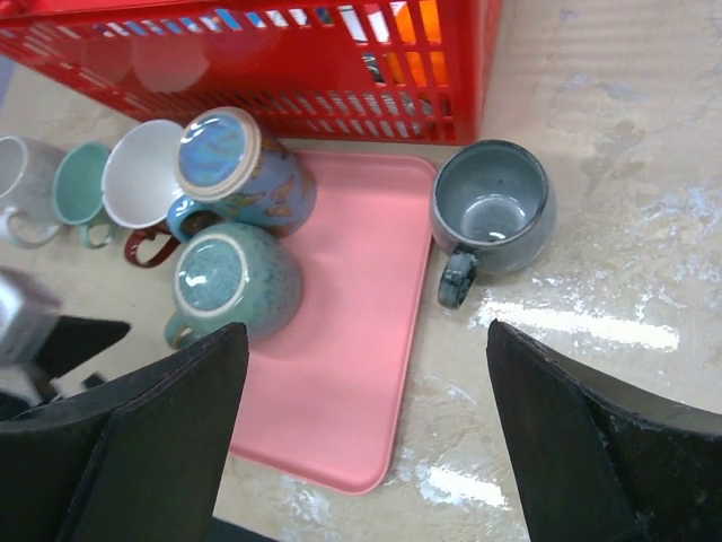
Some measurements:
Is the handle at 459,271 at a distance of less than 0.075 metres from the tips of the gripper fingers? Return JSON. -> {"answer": false}
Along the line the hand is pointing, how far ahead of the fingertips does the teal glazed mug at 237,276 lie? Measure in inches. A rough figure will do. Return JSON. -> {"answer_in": 6}
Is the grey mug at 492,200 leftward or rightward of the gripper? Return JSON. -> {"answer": "right"}
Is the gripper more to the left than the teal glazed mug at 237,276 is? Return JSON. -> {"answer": false}
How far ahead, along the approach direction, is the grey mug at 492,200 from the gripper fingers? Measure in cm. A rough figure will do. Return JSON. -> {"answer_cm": 22}
